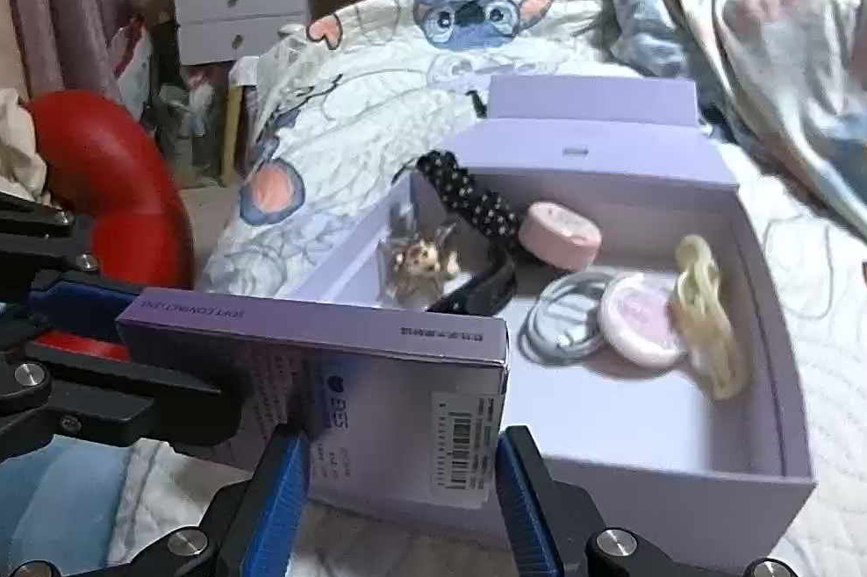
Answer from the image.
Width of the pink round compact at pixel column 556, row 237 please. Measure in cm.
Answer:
4.8 centimetres
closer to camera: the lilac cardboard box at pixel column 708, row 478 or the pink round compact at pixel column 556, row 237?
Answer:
The lilac cardboard box
